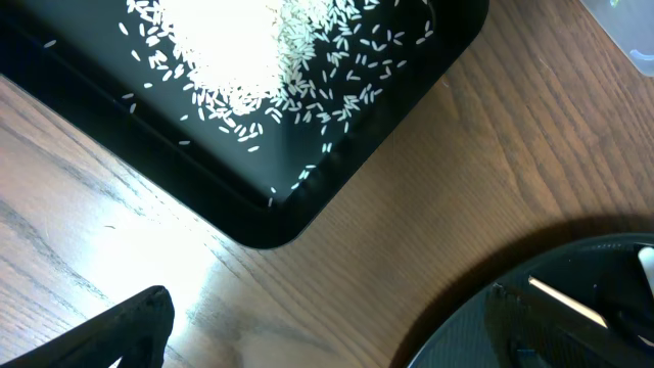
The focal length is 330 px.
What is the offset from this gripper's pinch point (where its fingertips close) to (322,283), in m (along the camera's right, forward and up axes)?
(-0.004, 0.141, -0.037)

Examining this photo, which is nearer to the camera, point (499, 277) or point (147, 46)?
point (147, 46)

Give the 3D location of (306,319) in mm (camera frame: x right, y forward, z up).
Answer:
(-17, 242, -98)

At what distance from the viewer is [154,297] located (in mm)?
86

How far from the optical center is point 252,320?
23.6 centimetres

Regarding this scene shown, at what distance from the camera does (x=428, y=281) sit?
9.82 inches

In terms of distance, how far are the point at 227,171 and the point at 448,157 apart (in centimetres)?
14.6

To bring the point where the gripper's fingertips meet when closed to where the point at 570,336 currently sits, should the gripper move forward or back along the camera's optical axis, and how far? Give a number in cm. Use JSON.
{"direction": "back", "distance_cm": 3.2}

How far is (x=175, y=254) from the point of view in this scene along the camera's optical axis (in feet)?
0.707

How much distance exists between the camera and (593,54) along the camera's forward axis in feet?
0.737

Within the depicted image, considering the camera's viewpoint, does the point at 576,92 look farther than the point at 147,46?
Yes

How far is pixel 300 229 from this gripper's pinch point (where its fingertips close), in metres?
0.087

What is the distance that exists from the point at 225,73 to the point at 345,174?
0.295 feet

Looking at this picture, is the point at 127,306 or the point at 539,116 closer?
the point at 127,306

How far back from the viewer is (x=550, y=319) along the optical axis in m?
0.069

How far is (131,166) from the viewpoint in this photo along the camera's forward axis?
0.532 feet

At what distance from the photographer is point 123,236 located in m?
0.208

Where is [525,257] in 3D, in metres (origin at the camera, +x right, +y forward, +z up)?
(0.153, 0.257, -0.057)

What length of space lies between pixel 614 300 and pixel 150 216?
36.1 centimetres

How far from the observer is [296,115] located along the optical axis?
20.1cm

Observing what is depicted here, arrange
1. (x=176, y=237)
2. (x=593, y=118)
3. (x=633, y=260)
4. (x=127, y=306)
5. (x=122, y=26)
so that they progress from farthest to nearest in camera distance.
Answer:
(x=633, y=260) > (x=593, y=118) > (x=176, y=237) > (x=122, y=26) > (x=127, y=306)

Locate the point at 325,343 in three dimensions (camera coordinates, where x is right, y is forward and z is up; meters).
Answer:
(-0.003, 0.249, -0.120)

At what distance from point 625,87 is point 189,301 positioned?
1.118 feet

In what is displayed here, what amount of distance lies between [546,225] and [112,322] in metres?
0.280

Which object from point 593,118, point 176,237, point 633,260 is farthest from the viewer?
point 633,260

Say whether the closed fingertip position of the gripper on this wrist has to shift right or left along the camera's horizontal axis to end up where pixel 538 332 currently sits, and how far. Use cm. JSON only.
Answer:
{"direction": "right", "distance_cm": 4.7}

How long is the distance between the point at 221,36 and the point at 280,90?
43 mm
